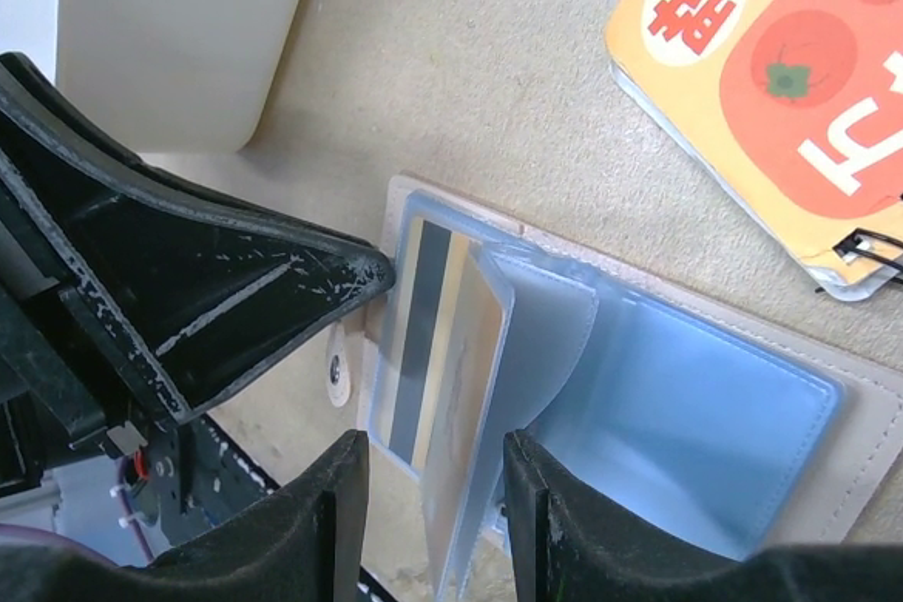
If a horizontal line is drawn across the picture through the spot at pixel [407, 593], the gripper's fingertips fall above it.
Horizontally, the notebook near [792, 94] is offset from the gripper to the right.
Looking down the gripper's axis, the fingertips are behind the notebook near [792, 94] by 1.1 in.
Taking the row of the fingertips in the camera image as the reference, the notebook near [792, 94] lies above it.
